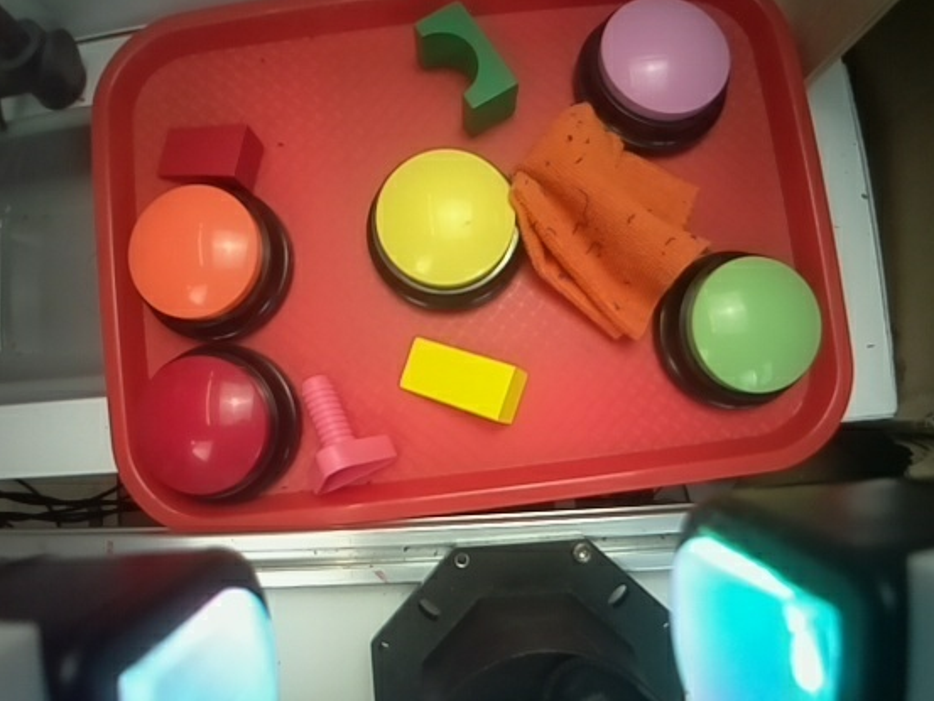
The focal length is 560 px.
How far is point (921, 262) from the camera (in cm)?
30.8
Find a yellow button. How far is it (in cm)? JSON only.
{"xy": [445, 223], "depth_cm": 27.3}
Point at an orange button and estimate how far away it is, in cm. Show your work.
Location: (195, 250)
Endpoints: (146, 300), (242, 205)
Apparent size = sqrt((242 - 146)**2 + (300 - 205)**2) = 135 px
Physical size ~ 6.8 cm
Depth = focal length * physical size / apparent size = 560 * 6.8 / 135 = 28.2 cm
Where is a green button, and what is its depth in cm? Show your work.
Location: (752, 325)
Endpoints: (724, 266), (785, 387)
Apparent size = sqrt((785 - 724)**2 + (387 - 266)**2) = 136 px
Physical size ~ 7.0 cm
Depth = focal length * physical size / apparent size = 560 * 7.0 / 136 = 28.8 cm
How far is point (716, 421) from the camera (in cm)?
31.0
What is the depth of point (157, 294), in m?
0.27
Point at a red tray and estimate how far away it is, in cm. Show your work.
Location: (119, 276)
Endpoints: (101, 286), (824, 199)
Apparent size = sqrt((824 - 101)**2 + (286 - 199)**2) = 728 px
Physical size ~ 40.5 cm
Depth = focal length * physical size / apparent size = 560 * 40.5 / 728 = 31.2 cm
